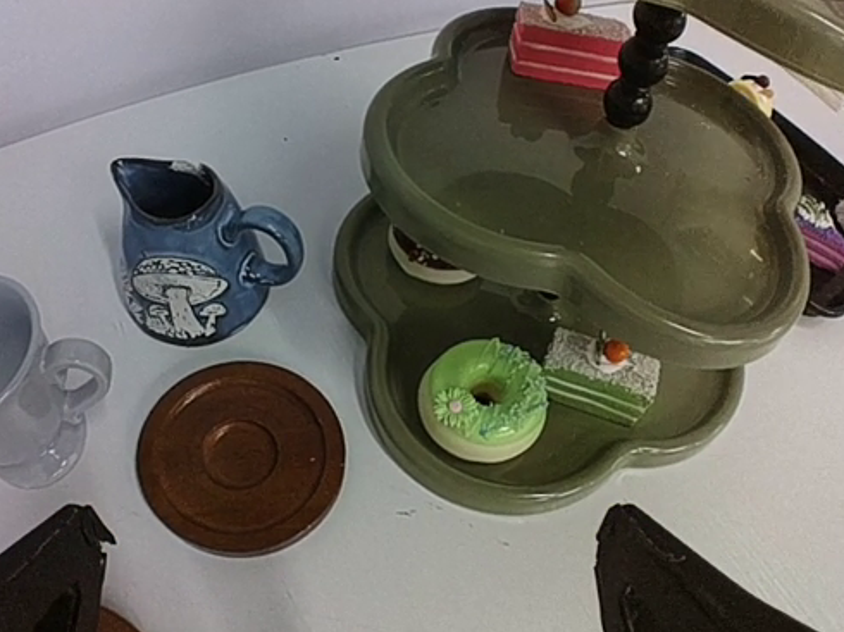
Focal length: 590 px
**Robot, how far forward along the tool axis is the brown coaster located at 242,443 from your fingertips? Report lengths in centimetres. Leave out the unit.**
15.8

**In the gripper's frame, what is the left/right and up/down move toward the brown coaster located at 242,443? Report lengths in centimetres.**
5.8 left and 13.2 down

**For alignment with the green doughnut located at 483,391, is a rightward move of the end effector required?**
yes

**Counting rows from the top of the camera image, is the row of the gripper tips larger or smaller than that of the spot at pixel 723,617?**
smaller

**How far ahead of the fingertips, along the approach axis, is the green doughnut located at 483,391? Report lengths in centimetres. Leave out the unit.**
17.5

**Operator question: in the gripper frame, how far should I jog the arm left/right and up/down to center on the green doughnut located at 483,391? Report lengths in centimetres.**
6.9 right and 11.0 down

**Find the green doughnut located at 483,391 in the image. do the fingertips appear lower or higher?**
lower

